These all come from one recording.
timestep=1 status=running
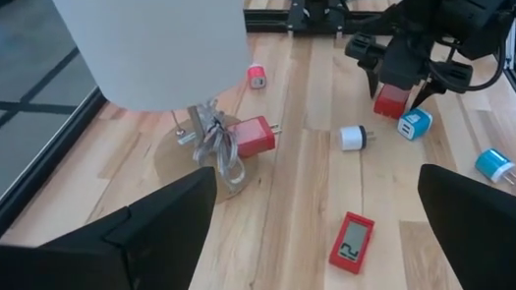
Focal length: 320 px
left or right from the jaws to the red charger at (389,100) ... right
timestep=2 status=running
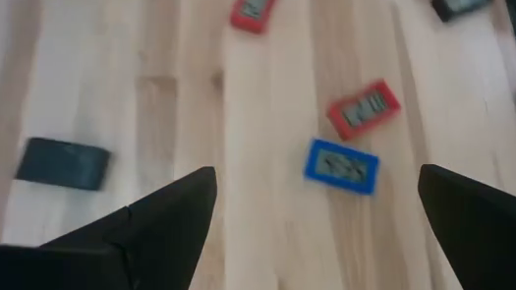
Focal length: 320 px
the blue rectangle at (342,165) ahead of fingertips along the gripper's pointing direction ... 16.0 centimeters
